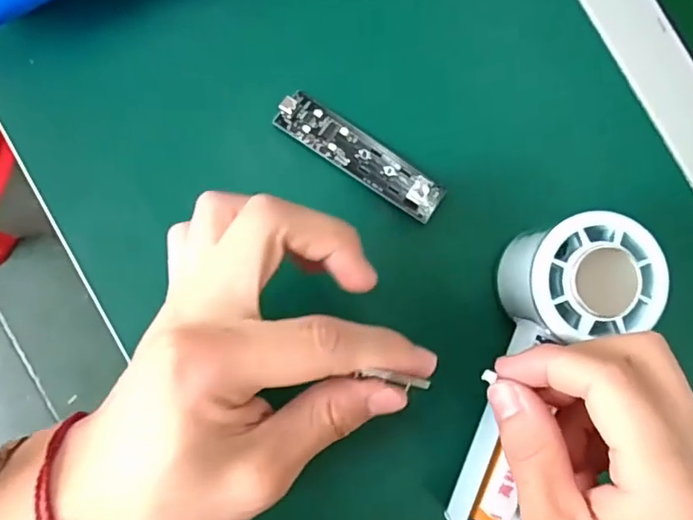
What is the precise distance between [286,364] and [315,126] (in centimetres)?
14.5

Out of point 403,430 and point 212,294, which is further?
point 403,430

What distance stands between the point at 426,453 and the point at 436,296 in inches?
3.00

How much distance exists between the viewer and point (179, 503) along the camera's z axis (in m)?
0.183

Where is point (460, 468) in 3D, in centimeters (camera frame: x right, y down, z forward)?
(5.4, 10.0, 26.6)

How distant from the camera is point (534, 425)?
207 mm

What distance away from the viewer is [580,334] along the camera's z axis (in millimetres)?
228

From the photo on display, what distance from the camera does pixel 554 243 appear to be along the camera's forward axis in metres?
0.230

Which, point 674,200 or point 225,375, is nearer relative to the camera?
point 225,375

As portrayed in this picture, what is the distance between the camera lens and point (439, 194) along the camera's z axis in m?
0.283

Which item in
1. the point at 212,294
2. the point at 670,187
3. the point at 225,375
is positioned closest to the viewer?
the point at 225,375

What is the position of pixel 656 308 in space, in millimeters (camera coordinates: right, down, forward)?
(129, 20, 231)

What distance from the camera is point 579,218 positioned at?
0.231 metres

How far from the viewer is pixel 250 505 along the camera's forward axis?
0.188 meters

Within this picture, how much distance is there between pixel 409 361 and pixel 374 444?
92 millimetres

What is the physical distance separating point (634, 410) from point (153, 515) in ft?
0.531

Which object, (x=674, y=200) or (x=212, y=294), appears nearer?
(x=212, y=294)

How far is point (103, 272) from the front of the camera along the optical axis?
27.7cm

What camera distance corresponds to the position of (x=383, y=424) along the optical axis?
0.269 m

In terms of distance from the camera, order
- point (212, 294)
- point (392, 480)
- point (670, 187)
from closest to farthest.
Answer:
point (212, 294), point (392, 480), point (670, 187)

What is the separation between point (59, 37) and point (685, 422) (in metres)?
0.313

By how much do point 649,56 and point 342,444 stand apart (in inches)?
10.80

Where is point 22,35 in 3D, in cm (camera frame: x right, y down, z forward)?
(-15.5, -10.7, 27.0)
